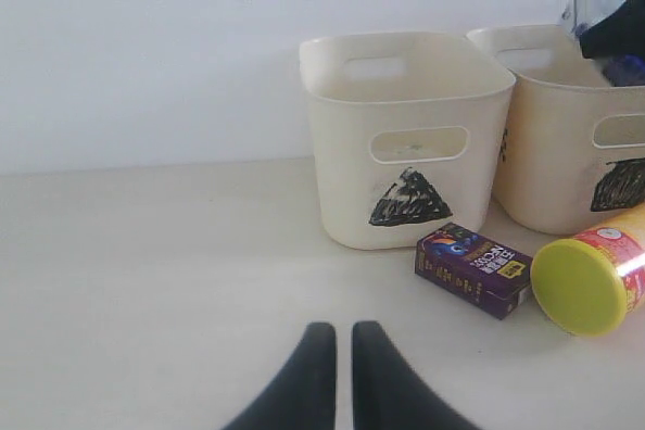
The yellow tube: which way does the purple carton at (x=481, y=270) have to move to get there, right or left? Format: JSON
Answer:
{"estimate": "right"}
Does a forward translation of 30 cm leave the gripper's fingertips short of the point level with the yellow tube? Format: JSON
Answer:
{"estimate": false}
